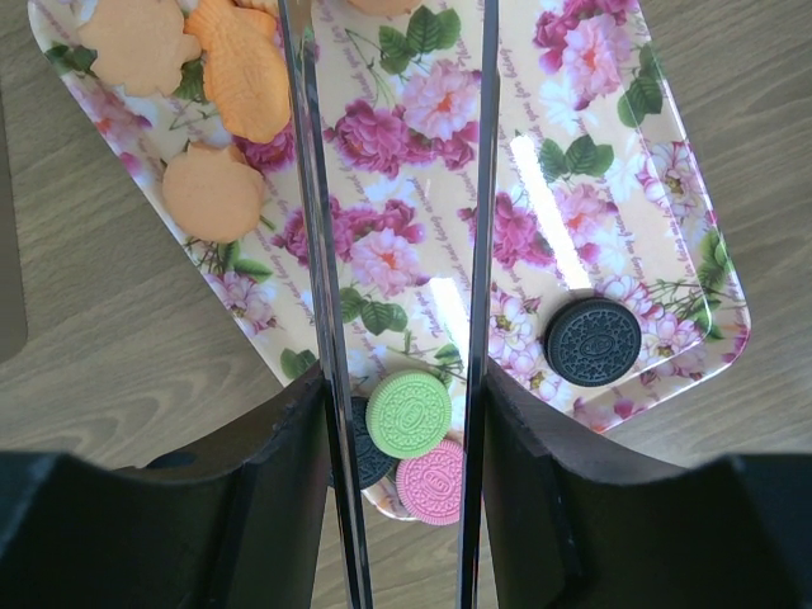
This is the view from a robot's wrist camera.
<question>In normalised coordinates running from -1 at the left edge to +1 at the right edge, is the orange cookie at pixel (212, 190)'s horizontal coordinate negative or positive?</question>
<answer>negative</answer>
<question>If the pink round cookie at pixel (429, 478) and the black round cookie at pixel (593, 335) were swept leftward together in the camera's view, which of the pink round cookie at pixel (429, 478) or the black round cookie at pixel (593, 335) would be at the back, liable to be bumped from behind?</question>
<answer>the black round cookie</answer>
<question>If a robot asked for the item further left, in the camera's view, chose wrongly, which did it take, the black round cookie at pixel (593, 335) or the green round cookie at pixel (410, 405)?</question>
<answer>the black round cookie</answer>
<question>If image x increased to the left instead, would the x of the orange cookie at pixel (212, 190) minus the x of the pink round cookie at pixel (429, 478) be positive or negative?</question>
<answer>positive</answer>
